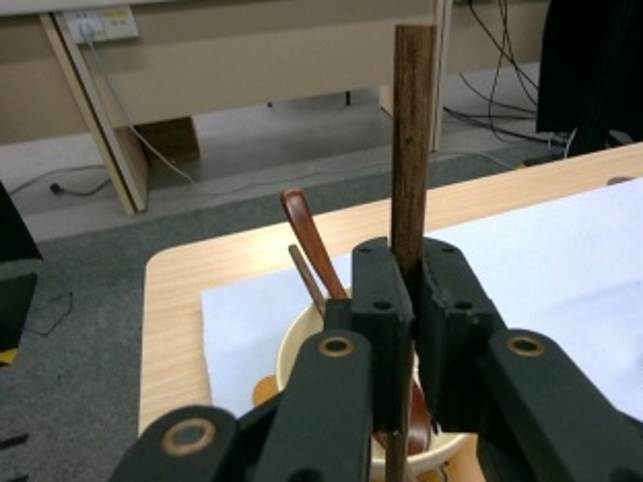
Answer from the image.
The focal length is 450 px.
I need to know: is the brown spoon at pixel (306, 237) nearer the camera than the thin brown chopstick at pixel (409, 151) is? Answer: Nope.
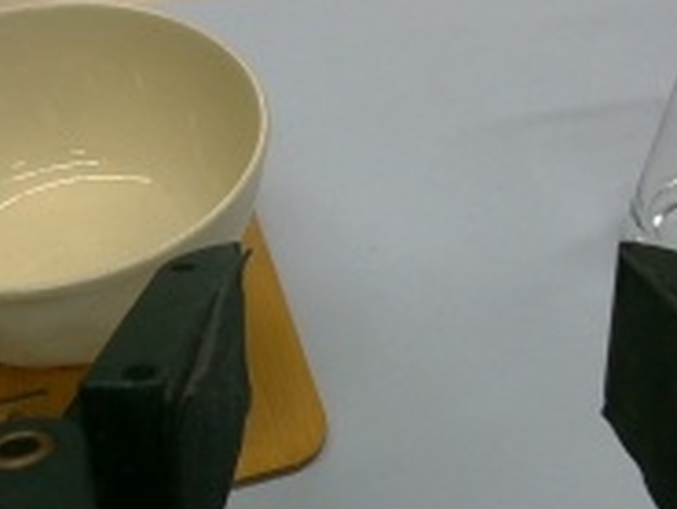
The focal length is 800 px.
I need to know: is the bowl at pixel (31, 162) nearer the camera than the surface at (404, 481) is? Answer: Nope.
